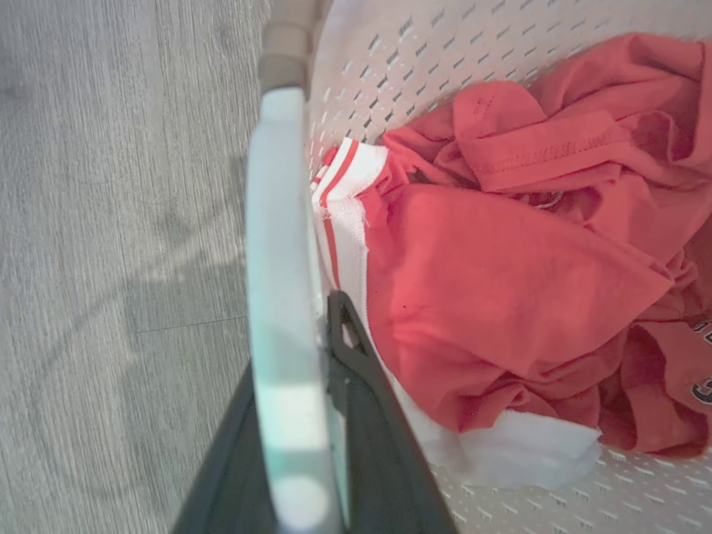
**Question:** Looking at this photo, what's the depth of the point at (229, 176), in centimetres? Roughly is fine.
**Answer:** Maybe 23 centimetres.

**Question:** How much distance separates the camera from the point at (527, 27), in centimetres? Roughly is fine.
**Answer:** Its depth is about 16 centimetres.

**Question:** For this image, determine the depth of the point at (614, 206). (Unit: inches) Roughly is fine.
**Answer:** Its depth is about 7 inches.

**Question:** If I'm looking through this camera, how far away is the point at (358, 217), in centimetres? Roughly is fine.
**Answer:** 17 centimetres from the camera.

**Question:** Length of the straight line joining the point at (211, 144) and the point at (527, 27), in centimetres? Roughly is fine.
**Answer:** Estimated: 18 centimetres.

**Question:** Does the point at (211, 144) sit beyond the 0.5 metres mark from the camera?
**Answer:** No.

